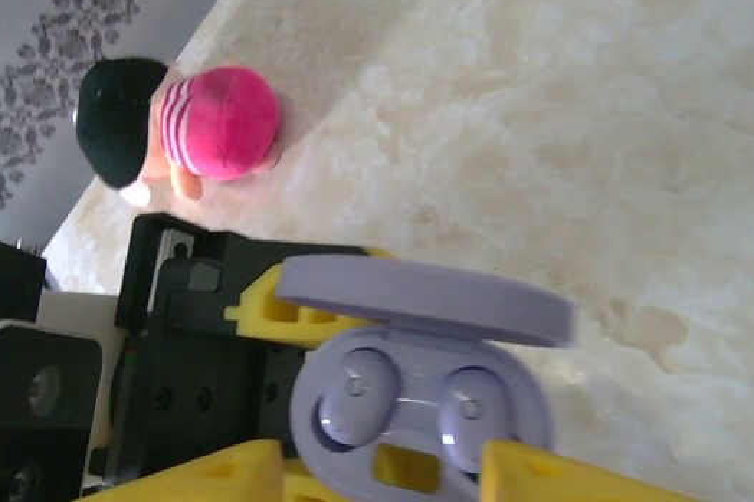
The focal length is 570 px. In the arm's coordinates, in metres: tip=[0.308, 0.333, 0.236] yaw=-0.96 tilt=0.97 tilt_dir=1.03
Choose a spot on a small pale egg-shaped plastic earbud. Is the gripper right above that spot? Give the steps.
Small pale egg-shaped plastic earbud: pixel (357, 403)
Spot straight below the gripper: (455, 473)
Offset right in the picture ≈ -0.018 m
Offset up in the picture ≈ 0.014 m
Picture right, in the arm's axes = (cos(yaw), sin(yaw)) = (cos(-0.96), sin(-0.96)) = (0.574, -0.819)
Picture up, in the arm's axes = (-sin(yaw), cos(yaw)) = (0.819, 0.574)
Move = offset right · picture right + offset up · picture up = -0.018 · (0.574, -0.819) + 0.014 · (0.819, 0.574) = (0.001, 0.023) m
New position = tip + move = (0.308, 0.333) + (0.001, 0.023) = (0.309, 0.356) m
Distance to move = √(0.001² + 0.023²) = 0.023 m
Lined up (within 0.02 m)? 0.023 ≥ 0.02, so no
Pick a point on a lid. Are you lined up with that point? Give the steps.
Lid: pixel (466, 305)
Spot straight below the gripper: (455, 473)
Offset right in the picture ≈ 0.017 m
Offset up in the picture ≈ 0.025 m
Picture right, in the arm's axes = (cos(yaw), sin(yaw)) = (cos(-0.96), sin(-0.96)) = (0.574, -0.819)
Picture up, in the arm's axes = (-sin(yaw), cos(yaw)) = (0.819, 0.574)
Move = offset right · picture right + offset up · picture up = 0.017 · (0.574, -0.819) + 0.025 · (0.819, 0.574) = (0.030, 0.000) m
New position = tip + move = (0.308, 0.333) + (0.030, 0.000) = (0.338, 0.333) m
Distance to move = √(0.030² + 0.000²) = 0.030 m
Lined up (within 0.02 m)? 0.030 ≥ 0.02, so no
